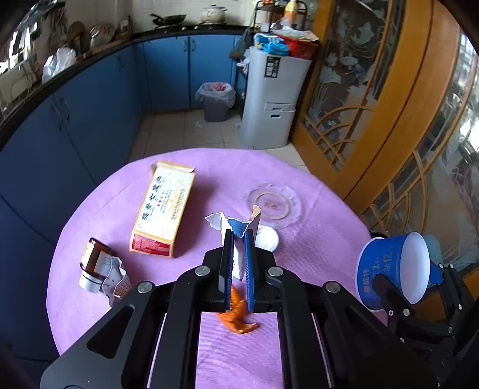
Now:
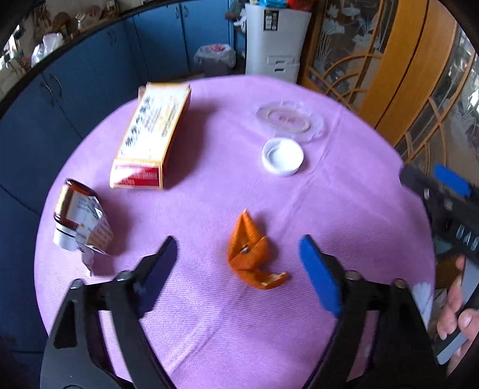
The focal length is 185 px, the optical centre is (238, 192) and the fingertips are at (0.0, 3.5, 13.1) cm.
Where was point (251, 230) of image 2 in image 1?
[234, 295]
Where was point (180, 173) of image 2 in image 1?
[184, 246]
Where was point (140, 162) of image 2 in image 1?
[155, 238]
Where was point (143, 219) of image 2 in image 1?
[156, 277]
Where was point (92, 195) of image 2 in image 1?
[115, 255]
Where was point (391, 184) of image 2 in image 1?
[350, 259]
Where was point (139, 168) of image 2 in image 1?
[154, 242]
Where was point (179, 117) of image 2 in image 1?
[186, 202]
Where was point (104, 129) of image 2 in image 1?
[116, 185]
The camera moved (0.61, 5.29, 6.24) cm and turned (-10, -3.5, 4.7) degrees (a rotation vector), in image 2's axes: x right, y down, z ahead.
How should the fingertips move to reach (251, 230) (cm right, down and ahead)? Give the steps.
In image 1: (234, 295)
Lens distortion: too large to triangulate
Estimated depth ~ 13.6 cm
Right of the camera = (x - centre x) * depth / focal length = (251 - 238) * 13.6 / 185 = 1.0 cm
Down from the camera = (y - centre y) * depth / focal length = (230 - 192) * 13.6 / 185 = 2.8 cm
From the fingertips = (right, down, depth) - fingertips = (1.0, 2.8, 13.6) - (0.0, 3.5, 13.1) = (1.0, -0.7, 0.5) cm
Would closing now pinch that exact spot? maybe
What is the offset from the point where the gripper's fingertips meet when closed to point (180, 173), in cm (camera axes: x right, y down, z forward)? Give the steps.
In image 1: (184, 246)
Lens distortion: too large to triangulate
Estimated depth ~ 17.3 cm
Right of the camera ~ -5.7 cm
Down from the camera ~ -1.9 cm
From the fingertips = (right, down, depth) - fingertips = (-5.7, -1.9, 17.3) - (0.0, 3.5, 13.1) = (-5.7, -5.4, 4.2) cm
Would closing now pinch that exact spot? no
